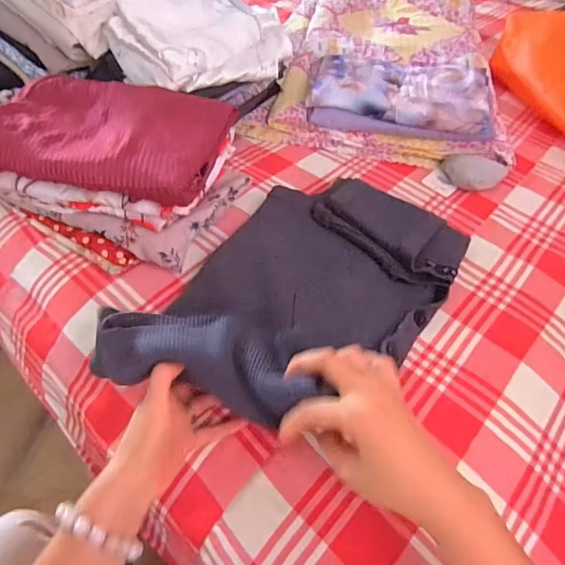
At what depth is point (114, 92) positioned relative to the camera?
0.666m

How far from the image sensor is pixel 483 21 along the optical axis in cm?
130.5

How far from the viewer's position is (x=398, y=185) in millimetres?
767

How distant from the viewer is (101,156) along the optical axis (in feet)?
1.769

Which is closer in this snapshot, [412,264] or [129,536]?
[129,536]

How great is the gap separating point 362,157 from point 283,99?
177 millimetres

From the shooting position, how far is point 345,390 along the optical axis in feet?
1.195

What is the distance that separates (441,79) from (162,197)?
58.4 centimetres

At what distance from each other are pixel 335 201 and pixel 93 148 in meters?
0.337

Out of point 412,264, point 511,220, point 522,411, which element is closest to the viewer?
point 522,411

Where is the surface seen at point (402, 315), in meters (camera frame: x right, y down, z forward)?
(0.130, 0.036, 0.533)

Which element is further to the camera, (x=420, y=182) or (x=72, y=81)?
(x=420, y=182)

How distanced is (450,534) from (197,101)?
599 mm

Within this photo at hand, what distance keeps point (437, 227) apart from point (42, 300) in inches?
21.04

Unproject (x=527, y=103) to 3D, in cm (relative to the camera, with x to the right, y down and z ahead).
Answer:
(47.0, -35.0, 96.9)

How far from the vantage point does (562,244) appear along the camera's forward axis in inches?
28.28

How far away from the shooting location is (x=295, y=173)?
2.442 ft

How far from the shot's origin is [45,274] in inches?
22.61

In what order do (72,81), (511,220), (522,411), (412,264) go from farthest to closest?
(511,220) > (72,81) > (412,264) > (522,411)

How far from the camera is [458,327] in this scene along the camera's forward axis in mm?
591

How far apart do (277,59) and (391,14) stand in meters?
0.497

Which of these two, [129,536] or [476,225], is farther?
[476,225]

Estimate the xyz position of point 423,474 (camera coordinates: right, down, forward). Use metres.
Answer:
(0.097, 0.135, 0.343)
